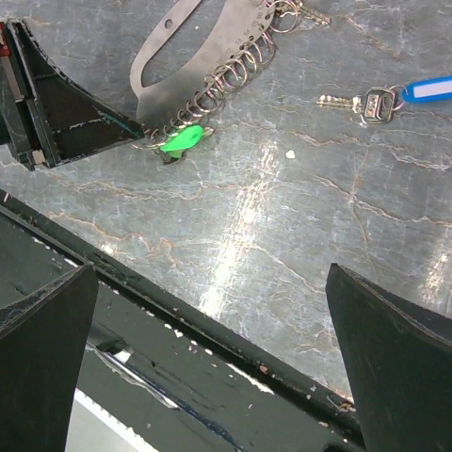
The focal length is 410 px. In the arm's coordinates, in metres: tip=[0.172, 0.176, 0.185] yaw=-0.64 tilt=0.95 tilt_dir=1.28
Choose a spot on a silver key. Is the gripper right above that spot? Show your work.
Silver key: pixel (346, 100)
Spot straight below the gripper: (312, 246)
Gap right in the image ≈ 0.025 m
Gap up in the image ≈ 0.106 m
Image right, in the arm's axes = (cos(yaw), sin(yaw)) = (cos(-0.64), sin(-0.64)) = (0.802, -0.597)
Image up, in the arm's axes = (-sin(yaw), cos(yaw)) = (0.597, 0.802)
Move = gap right × image right + gap up × image up = 0.025 × (0.802, -0.597) + 0.106 × (0.597, 0.802) = (0.083, 0.070) m
Goal = tip + move = (0.172, 0.176) + (0.083, 0.070) = (0.255, 0.246) m
Length of the move = √(0.083² + 0.070²) = 0.109 m
Lined up (within 0.02 m)? 0.109 ≥ 0.02, so no
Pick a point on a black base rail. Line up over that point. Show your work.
Black base rail: pixel (195, 312)
Spot straight below the gripper: (312, 246)
Gap right in the image ≈ -0.103 m
Gap up in the image ≈ -0.059 m
Image right, in the arm's axes = (cos(yaw), sin(yaw)) = (cos(-0.64), sin(-0.64)) = (0.802, -0.597)
Image up, in the arm's axes = (-sin(yaw), cos(yaw)) = (0.597, 0.802)
Move = gap right × image right + gap up × image up = -0.103 × (0.802, -0.597) + (-0.059) × (0.597, 0.802) = (-0.118, 0.014) m
Goal = tip + move = (0.172, 0.176) + (-0.118, 0.014) = (0.054, 0.190) m
Length of the move = √((-0.118)² + 0.014²) = 0.119 m
Lined up before moving (within 0.02 m)? 0.119 ≥ 0.02, so no
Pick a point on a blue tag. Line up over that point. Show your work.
Blue tag: pixel (443, 87)
Spot straight below the gripper: (312, 246)
Gap right in the image ≈ 0.086 m
Gap up in the image ≈ 0.104 m
Image right, in the arm's axes = (cos(yaw), sin(yaw)) = (cos(-0.64), sin(-0.64)) = (0.802, -0.597)
Image up, in the arm's axes = (-sin(yaw), cos(yaw)) = (0.597, 0.802)
Move = gap right × image right + gap up × image up = 0.086 × (0.802, -0.597) + 0.104 × (0.597, 0.802) = (0.131, 0.032) m
Goal = tip + move = (0.172, 0.176) + (0.131, 0.032) = (0.303, 0.208) m
Length of the move = √(0.131² + 0.032²) = 0.135 m
Lined up before moving (within 0.02 m)? 0.135 ≥ 0.02, so no
